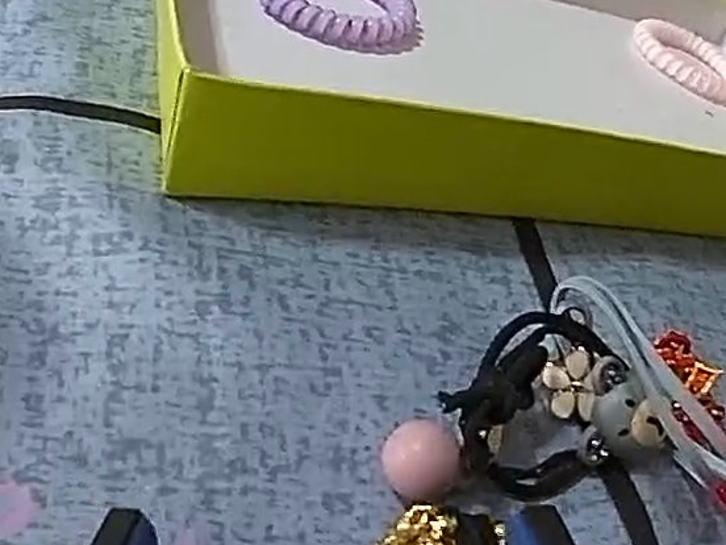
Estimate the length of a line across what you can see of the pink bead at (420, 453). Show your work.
Physical size ≈ 1.5 cm
Endpoints: (420, 419), (420, 502)
Apparent size = 502 - 419 = 83 px
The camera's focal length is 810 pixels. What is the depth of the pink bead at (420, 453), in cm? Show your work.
Depth = focal length × physical size / apparent size = 810 × 1.5 / 83 = 14.6 cm
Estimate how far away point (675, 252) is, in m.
0.224
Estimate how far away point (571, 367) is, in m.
0.171
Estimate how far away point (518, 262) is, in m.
0.203
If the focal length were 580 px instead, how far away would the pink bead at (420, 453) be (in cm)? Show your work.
Depth = focal length × physical size / apparent size = 580 × 1.5 / 83 = 10.5 cm
